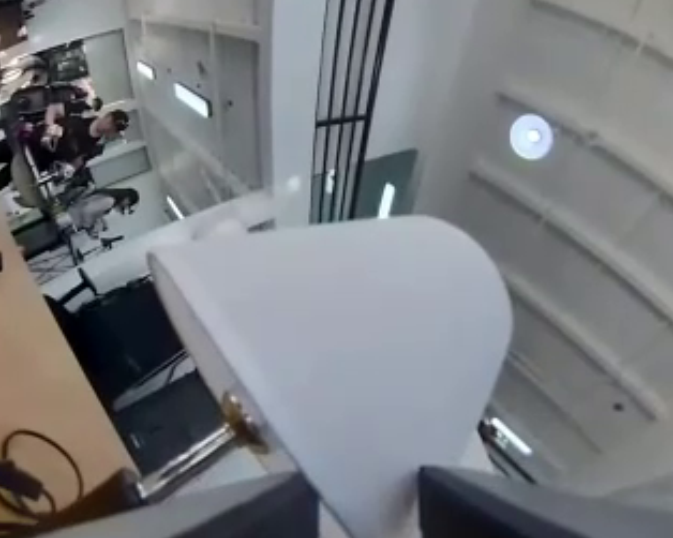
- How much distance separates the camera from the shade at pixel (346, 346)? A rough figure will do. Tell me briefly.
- 0.1m from the camera.
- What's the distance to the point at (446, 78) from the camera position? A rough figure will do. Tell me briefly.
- It's 3.8m away.
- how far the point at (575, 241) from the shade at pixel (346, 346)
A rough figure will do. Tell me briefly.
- Roughly 5.3m in a straight line.
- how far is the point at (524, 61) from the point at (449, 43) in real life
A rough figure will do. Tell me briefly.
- About 1.3m apart.
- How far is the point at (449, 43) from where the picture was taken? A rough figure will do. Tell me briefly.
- That's 3.4m.
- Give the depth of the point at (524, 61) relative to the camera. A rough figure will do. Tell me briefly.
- The depth is 3.8m.
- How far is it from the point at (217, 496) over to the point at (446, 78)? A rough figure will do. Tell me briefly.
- Just about 4.7m.
